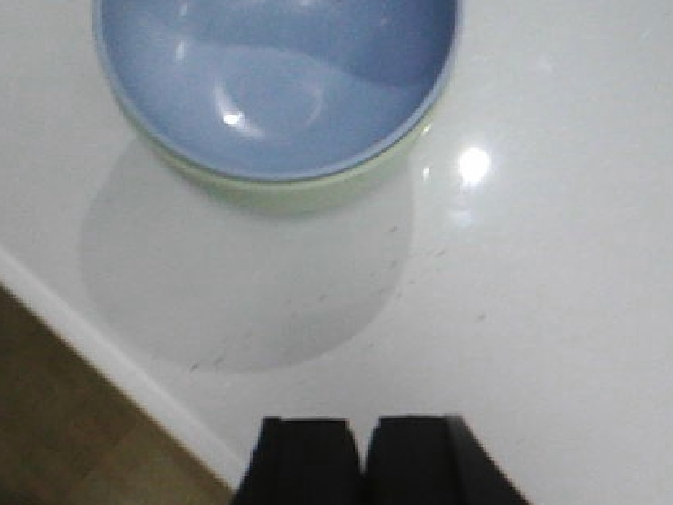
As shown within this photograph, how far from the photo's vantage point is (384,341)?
0.319 m

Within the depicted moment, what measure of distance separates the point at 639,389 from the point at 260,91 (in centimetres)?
20.1

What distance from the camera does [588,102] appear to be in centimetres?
37.0

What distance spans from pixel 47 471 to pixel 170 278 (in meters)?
0.825

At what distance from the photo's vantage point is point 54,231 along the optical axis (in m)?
0.342

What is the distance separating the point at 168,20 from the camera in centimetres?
33.6

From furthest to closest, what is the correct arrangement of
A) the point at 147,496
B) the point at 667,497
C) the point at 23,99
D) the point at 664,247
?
the point at 147,496 > the point at 23,99 > the point at 664,247 > the point at 667,497

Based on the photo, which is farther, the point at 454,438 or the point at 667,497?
the point at 667,497

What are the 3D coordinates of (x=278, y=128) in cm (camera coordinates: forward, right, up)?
(34.5, -2.5, 5.4)

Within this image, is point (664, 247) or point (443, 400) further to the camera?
point (664, 247)

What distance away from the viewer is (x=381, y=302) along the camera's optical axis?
32.6 cm

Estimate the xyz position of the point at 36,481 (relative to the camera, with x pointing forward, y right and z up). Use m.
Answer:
(1.041, -0.389, -0.298)

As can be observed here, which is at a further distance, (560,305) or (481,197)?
(481,197)

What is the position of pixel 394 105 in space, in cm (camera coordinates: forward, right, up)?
(32.5, 2.4, 6.0)

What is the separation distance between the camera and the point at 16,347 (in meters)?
1.104

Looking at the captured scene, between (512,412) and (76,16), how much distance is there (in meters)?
0.277

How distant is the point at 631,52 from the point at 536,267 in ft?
0.417

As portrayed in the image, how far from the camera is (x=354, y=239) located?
339 mm

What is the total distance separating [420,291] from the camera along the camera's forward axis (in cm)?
32.8

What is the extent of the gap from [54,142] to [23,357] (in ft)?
2.749

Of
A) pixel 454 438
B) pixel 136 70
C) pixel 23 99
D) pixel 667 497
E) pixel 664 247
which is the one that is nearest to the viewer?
pixel 454 438

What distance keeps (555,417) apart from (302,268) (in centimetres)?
11.7

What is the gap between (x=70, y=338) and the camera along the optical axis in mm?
322
